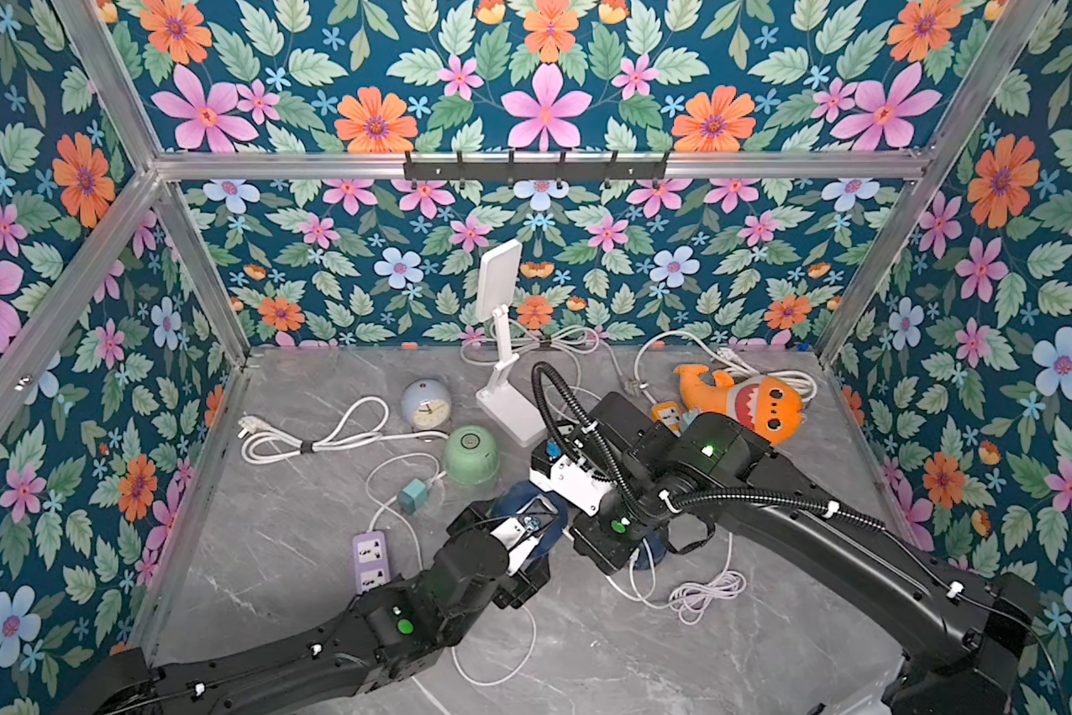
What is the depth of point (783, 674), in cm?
84.3
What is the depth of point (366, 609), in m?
0.58
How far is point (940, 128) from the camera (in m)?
0.91
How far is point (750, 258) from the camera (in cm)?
110.6
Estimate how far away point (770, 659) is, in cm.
85.7
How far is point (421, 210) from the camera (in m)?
1.03
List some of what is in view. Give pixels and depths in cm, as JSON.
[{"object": "white purple strip cord", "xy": [364, 419], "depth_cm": 111.5}, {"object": "white power strip cord", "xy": [731, 360], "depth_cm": 118.3}]
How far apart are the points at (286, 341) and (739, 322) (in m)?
0.91
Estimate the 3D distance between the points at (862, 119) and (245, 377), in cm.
114.2
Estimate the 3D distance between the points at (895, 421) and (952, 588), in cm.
75.0
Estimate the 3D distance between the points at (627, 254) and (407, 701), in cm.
80.4
